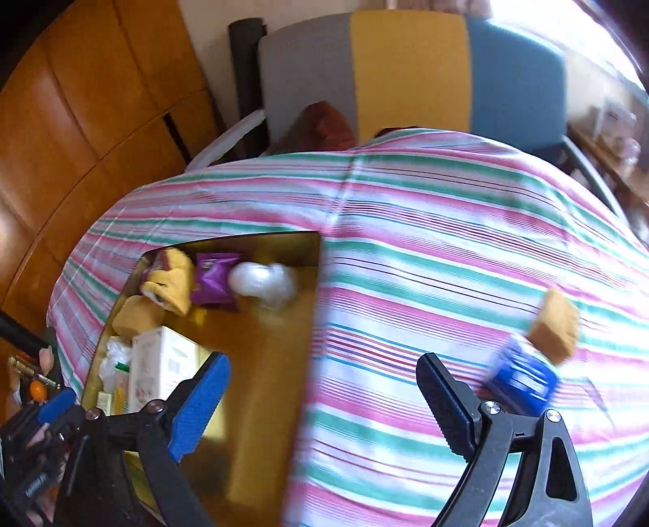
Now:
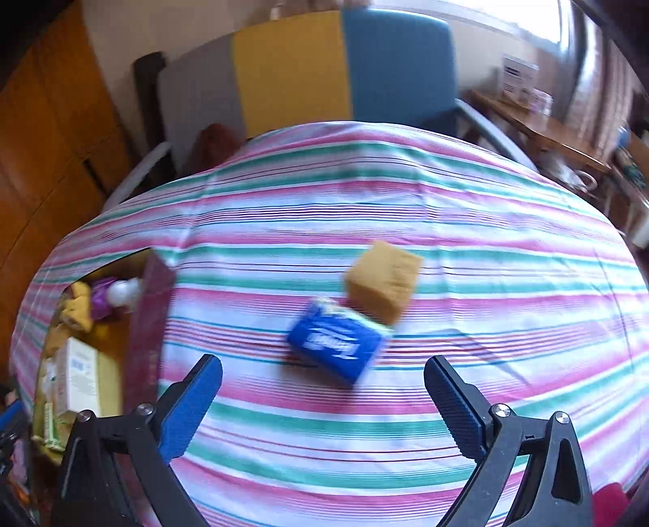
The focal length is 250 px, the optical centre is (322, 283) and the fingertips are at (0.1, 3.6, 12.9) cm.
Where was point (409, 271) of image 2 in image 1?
[575, 323]
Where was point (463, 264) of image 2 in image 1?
[593, 318]
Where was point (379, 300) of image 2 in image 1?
[558, 346]
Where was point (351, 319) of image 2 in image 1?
[542, 361]
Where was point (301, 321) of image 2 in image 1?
[501, 357]
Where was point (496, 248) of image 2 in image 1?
[612, 308]
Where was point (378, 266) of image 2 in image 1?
[560, 315]
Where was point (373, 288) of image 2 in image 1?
[559, 335]
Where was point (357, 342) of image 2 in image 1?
[548, 385]
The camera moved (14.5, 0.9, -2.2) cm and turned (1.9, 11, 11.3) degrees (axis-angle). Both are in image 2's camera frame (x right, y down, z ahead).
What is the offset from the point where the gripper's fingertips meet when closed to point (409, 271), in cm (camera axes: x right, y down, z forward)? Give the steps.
Match in image 1: (575, 323)
Lens distortion: too large to triangulate
Depth: about 21.5 cm
Right of the camera: about 7.8 cm
Down from the camera: about -1.1 cm
Offset = (right, down, depth) - fingertips = (7.8, -1.1, 21.5) - (0.1, 3.6, 12.9) = (7.7, -4.7, 8.6) cm
Would the fingertips close on that exact spot? no
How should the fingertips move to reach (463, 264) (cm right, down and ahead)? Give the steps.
Match in image 1: (593, 318)
Lens distortion: too large to triangulate
Depth: about 24.5 cm
Right of the camera: about 15.5 cm
Down from the camera: about -2.2 cm
Offset = (right, down, depth) - fingertips = (15.5, -2.2, 24.5) - (0.1, 3.6, 12.9) = (15.4, -5.8, 11.6) cm
Would the fingertips close on that exact spot? no
